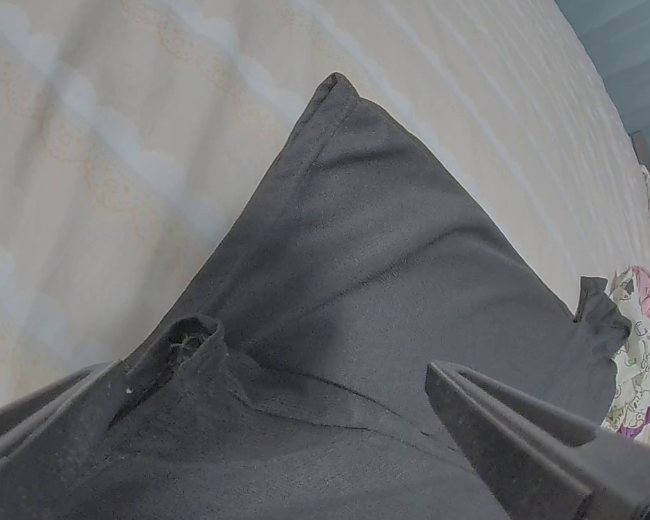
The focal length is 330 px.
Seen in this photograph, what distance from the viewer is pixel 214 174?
13.9cm

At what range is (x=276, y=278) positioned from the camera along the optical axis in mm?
148

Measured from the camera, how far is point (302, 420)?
15.1cm

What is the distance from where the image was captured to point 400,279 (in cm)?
18.9

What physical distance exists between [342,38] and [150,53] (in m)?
0.127

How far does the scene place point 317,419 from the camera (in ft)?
0.507

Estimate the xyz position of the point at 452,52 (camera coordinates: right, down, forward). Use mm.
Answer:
(128, -190, 268)

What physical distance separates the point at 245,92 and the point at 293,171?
49 millimetres

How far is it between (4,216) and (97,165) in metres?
0.043

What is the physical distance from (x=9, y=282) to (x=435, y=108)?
11.14 inches

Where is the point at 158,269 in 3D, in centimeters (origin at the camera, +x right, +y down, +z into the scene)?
(-6.7, 0.5, 12.4)

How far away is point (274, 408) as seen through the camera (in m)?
0.143

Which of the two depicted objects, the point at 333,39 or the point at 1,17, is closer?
the point at 1,17

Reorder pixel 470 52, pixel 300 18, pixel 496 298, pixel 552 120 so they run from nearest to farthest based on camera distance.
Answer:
pixel 300 18, pixel 496 298, pixel 470 52, pixel 552 120

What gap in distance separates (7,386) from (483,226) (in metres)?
0.284

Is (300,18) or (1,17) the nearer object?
(1,17)

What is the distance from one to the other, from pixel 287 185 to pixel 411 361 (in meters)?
0.123

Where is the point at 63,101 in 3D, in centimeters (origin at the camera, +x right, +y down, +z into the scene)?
(-10.9, -6.4, 10.1)

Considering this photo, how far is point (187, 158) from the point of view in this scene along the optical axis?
0.133 m

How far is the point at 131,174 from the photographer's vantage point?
4.68 inches

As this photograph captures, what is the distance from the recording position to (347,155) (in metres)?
0.172

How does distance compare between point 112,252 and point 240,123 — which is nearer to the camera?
point 112,252

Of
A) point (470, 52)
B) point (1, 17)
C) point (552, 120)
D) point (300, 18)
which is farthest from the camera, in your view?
point (552, 120)
